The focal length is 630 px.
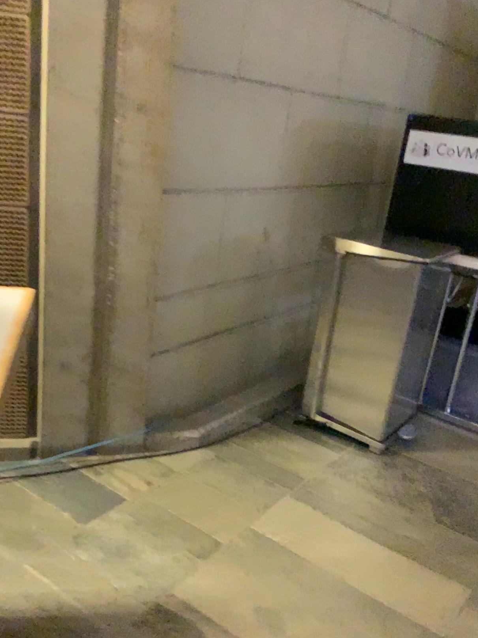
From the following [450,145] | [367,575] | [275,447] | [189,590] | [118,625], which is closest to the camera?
[118,625]

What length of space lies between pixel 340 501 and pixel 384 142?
2.18 m

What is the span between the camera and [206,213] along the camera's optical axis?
241 centimetres

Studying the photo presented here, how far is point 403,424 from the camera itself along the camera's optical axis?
2.61 m

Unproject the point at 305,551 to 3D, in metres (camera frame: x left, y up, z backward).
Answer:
(-0.19, -0.66, -1.76)

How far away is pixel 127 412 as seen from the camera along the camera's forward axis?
7.13ft

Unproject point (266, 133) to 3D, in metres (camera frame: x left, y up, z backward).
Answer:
(-0.11, 0.75, -2.56)

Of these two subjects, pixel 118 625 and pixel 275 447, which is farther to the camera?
pixel 275 447

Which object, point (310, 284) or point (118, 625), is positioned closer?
point (118, 625)

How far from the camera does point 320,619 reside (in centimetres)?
153

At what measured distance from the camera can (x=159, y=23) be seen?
1.76 meters

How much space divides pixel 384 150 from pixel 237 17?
153 cm

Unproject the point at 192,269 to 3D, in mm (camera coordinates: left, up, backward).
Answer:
(181, 190, -2435)

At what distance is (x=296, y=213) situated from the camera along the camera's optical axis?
292cm

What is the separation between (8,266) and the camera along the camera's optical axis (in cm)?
186

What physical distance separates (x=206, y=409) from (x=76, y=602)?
1.08m

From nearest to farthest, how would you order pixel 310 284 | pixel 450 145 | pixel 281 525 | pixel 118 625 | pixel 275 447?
pixel 118 625 < pixel 281 525 < pixel 275 447 < pixel 450 145 < pixel 310 284

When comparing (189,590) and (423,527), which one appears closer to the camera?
(189,590)

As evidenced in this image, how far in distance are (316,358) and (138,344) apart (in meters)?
0.73

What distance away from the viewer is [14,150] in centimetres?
177

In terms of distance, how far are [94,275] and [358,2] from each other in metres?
1.86

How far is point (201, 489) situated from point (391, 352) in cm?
84

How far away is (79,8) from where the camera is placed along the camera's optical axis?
1.66 meters
